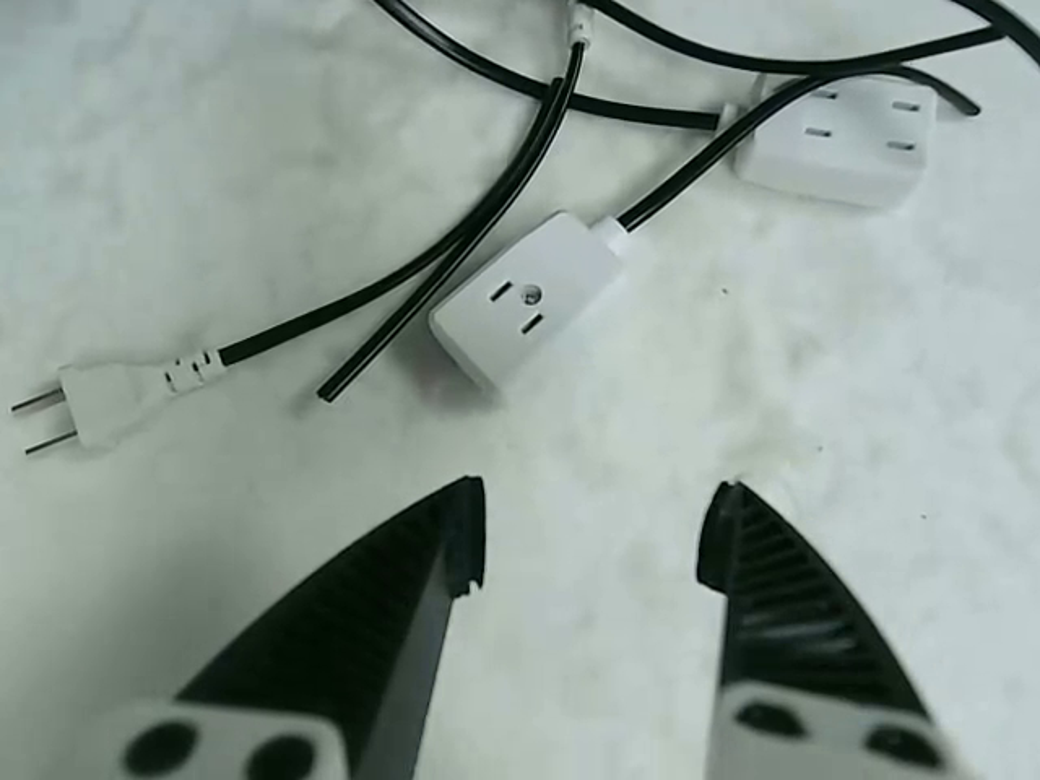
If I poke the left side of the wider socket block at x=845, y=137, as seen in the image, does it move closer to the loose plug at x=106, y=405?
no

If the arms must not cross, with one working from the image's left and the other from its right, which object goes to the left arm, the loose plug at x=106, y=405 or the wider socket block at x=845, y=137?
the loose plug

